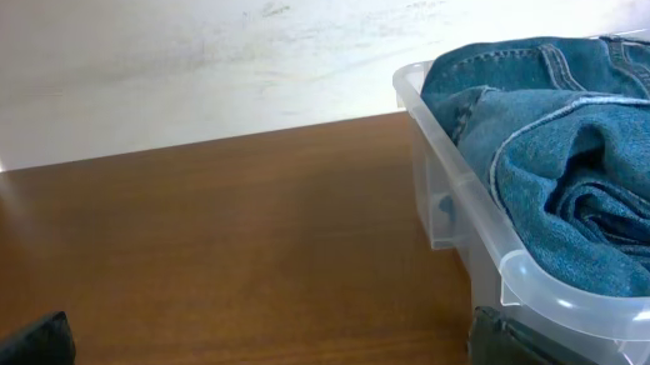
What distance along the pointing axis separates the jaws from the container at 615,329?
around 0.022 m
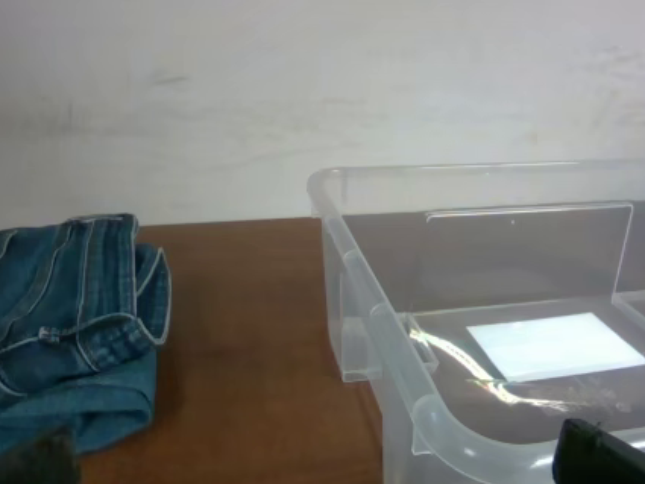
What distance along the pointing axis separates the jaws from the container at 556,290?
around 0.333 m
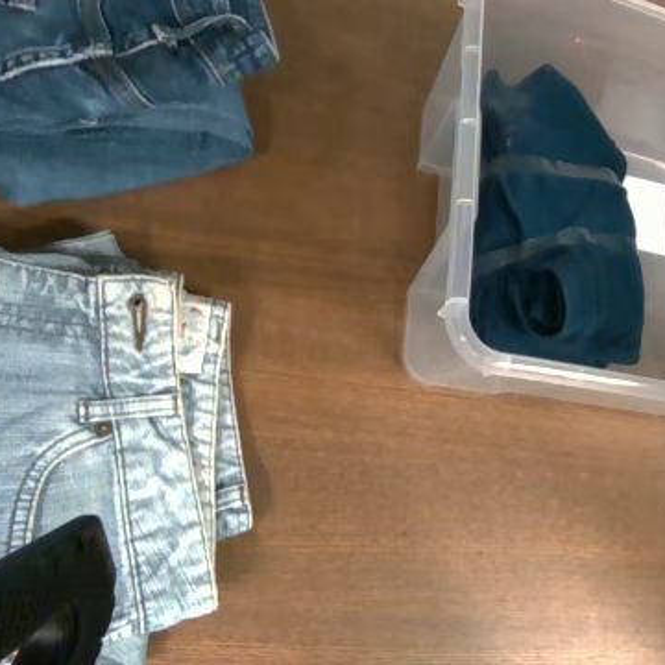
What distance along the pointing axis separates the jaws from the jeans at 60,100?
around 0.288 m
